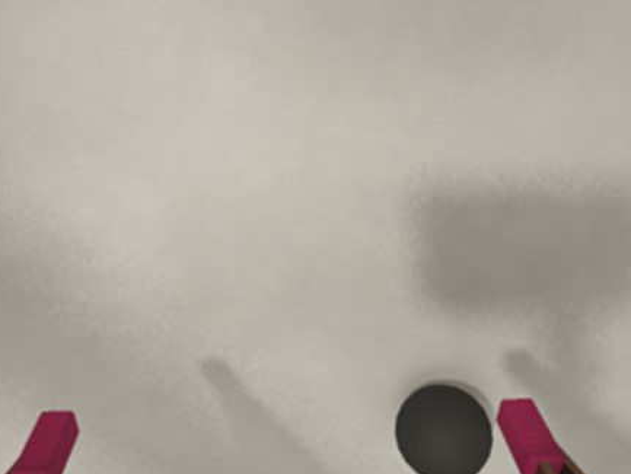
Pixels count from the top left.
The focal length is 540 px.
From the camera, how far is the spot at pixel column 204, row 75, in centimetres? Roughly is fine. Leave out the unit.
15
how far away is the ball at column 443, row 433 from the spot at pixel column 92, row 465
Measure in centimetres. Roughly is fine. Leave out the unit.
14
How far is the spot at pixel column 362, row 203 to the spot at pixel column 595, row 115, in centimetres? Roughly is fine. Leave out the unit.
7
